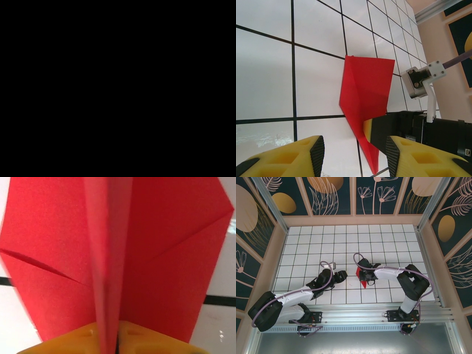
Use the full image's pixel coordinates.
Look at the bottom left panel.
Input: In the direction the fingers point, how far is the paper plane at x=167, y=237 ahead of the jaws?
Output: 0.8 cm
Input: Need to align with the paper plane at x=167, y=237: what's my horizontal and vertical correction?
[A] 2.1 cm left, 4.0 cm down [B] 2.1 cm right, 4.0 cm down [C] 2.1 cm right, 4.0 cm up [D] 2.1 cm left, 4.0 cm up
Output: [C] 2.1 cm right, 4.0 cm up
